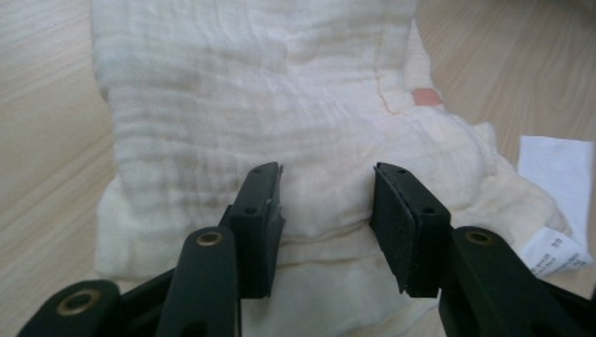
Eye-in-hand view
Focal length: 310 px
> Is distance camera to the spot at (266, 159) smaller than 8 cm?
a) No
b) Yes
a
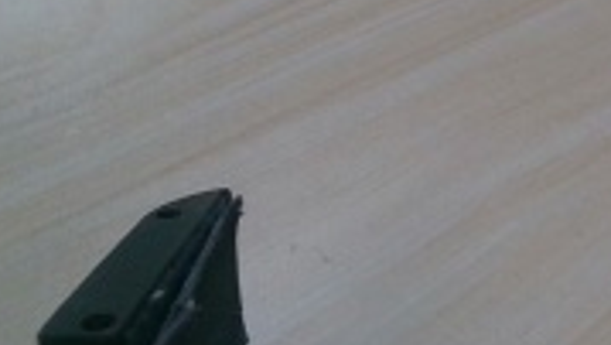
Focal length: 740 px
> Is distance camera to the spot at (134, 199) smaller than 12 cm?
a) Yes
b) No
b
